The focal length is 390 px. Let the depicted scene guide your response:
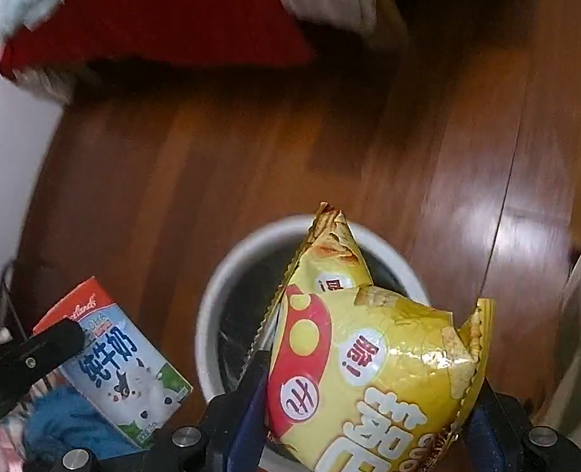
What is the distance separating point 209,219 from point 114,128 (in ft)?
2.171

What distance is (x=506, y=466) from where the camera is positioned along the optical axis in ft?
0.198

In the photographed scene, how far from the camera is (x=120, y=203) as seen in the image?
1.060 meters

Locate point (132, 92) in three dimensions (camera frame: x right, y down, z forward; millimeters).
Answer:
(-555, -485, 1213)

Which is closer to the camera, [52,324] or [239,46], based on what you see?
[52,324]

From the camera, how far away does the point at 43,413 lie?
0.694 metres

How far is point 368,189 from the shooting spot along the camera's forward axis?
2.103 ft

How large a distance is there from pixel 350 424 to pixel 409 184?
1.850 ft

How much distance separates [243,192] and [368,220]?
285 mm

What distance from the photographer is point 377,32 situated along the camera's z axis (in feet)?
2.084

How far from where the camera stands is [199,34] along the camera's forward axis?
713mm

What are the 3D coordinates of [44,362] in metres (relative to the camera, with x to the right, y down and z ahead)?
(-0.114, 0.053, 0.147)

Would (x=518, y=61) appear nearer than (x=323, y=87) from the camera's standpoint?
Yes

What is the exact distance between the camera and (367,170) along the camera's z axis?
0.651 meters

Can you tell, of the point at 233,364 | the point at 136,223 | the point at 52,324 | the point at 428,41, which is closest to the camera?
the point at 52,324

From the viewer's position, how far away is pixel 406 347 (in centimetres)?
8.2

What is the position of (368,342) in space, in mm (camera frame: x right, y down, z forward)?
(17, 24, 86)

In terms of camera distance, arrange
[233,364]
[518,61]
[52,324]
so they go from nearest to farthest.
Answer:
[52,324] < [233,364] < [518,61]

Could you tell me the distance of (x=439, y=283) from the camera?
54.0 cm

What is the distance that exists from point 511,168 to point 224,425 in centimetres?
57.2

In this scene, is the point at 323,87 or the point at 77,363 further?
the point at 323,87

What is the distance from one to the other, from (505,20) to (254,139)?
0.557m
